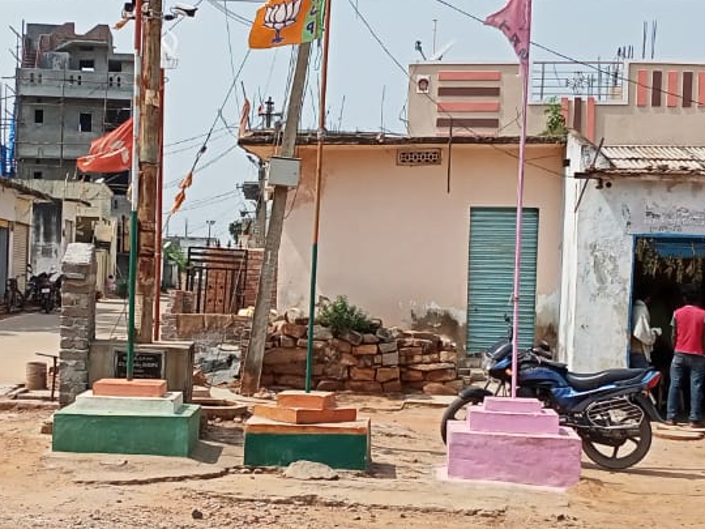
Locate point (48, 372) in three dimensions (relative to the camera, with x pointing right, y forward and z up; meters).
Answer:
(-3.66, 15.77, -1.30)

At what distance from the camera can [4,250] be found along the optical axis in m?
41.9

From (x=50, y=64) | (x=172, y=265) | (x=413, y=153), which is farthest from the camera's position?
(x=50, y=64)

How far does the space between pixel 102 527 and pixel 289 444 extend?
305 cm

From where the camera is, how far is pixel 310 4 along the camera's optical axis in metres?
15.3

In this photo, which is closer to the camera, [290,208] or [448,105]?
[290,208]

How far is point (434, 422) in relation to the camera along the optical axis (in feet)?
52.8

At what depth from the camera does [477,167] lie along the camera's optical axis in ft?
65.7

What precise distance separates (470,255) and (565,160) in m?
1.97

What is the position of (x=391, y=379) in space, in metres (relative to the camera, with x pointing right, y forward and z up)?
(0.53, 18.83, -1.63)

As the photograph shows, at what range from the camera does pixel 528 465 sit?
11330 mm

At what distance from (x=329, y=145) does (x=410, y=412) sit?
4814 millimetres

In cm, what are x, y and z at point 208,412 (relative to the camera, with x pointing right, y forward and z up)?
(-150, 1370, -153)

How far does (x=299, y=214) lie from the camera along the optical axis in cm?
2053

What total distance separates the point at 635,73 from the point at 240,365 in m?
21.6

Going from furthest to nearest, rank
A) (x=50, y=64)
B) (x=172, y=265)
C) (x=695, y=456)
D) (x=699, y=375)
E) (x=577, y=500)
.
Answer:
(x=50, y=64) → (x=172, y=265) → (x=699, y=375) → (x=695, y=456) → (x=577, y=500)

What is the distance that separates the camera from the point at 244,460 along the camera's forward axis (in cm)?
1161

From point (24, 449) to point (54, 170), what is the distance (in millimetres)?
67420

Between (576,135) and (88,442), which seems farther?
(576,135)

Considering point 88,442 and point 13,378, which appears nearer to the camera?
point 88,442

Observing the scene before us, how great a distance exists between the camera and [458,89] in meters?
35.4

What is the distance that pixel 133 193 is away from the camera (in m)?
14.4

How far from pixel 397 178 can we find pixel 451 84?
15961 millimetres
